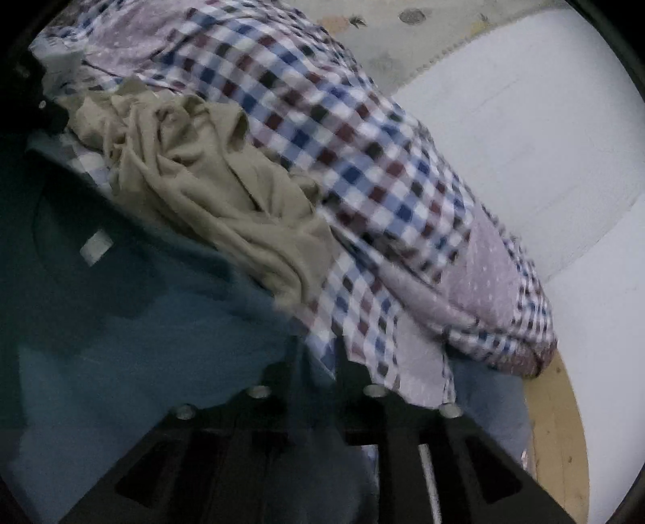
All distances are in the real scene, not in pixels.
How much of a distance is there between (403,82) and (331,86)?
20.25 inches

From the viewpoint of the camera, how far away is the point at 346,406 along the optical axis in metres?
0.08

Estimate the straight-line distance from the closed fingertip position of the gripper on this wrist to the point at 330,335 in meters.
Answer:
0.16

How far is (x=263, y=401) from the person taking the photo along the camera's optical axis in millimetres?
72

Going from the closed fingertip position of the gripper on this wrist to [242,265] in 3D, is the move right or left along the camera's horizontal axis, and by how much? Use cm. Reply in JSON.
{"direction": "left", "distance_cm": 5.6}

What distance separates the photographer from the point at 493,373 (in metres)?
0.55

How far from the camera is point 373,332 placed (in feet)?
1.20

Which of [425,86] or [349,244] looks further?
[425,86]

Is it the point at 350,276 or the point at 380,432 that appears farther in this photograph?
the point at 350,276

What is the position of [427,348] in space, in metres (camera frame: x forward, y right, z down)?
(0.508, 0.246, 0.154)

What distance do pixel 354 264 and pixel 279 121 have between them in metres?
0.25

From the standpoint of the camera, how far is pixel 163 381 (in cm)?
12.6

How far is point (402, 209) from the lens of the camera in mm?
338

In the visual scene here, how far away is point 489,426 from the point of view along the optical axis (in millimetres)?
435

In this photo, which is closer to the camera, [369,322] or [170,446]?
[170,446]

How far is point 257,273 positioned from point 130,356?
0.11m

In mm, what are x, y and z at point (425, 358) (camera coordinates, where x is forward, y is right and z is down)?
(473, 225, 165)

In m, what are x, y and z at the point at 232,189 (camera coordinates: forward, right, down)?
(0.181, -0.068, -0.072)

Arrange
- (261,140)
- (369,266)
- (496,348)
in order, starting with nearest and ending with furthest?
(261,140), (369,266), (496,348)

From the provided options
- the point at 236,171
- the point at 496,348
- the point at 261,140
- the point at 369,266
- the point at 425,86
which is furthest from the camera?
the point at 425,86

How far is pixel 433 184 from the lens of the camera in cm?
36.1

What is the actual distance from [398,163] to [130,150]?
343 millimetres

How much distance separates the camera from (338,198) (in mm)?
343

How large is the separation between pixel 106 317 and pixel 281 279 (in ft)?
0.44

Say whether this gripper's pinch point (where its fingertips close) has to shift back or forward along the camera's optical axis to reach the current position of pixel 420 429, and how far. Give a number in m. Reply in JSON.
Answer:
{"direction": "back", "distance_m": 0.068}

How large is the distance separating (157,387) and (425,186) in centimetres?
41.7

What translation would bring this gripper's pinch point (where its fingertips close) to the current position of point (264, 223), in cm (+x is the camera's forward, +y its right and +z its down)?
(5.1, -4.1, -7.8)
